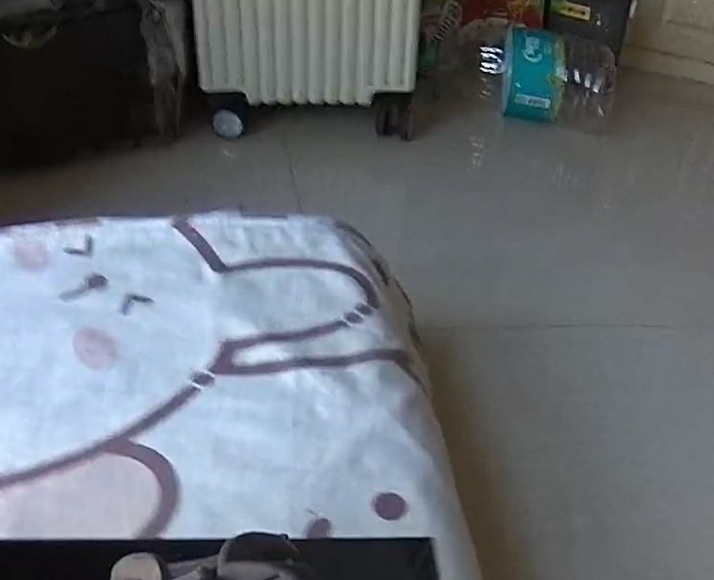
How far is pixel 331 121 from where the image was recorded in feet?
3.87

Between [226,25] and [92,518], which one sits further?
[226,25]

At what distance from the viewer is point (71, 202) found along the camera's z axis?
937 millimetres

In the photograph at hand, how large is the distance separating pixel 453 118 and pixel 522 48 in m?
0.18

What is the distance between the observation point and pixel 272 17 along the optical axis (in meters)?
1.02

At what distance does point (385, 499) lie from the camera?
38.1 centimetres

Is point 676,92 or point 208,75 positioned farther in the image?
point 676,92

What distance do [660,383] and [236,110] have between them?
739 millimetres

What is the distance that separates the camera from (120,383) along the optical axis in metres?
0.43

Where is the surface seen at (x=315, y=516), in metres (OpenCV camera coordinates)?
(-0.021, 0.122, 0.366)

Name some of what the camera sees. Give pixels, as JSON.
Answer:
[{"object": "box", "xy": [208, 555]}]

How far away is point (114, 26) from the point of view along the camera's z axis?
3.079 feet

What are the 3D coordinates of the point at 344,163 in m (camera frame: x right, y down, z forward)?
(-0.014, -0.192, 1.058)

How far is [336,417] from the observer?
16.68 inches

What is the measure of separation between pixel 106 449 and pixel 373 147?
2.666 feet

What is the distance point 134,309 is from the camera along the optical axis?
0.49 meters

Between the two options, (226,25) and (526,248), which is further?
(226,25)

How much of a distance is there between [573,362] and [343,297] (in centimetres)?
34.5
